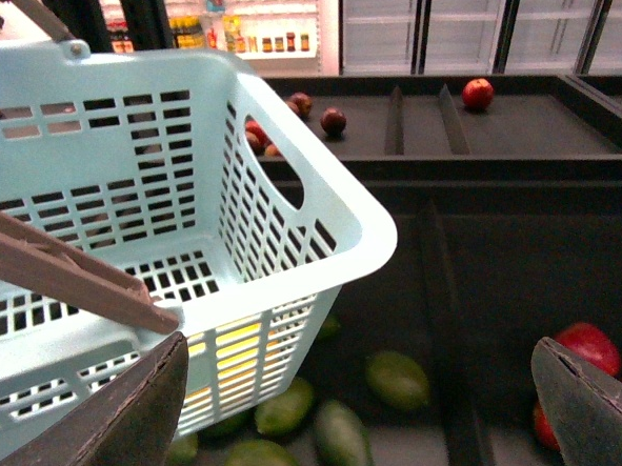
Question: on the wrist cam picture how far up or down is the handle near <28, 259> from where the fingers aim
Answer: up by 0.4 cm

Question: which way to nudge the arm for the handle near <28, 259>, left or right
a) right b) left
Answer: b

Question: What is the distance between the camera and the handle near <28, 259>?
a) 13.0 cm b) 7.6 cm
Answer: a

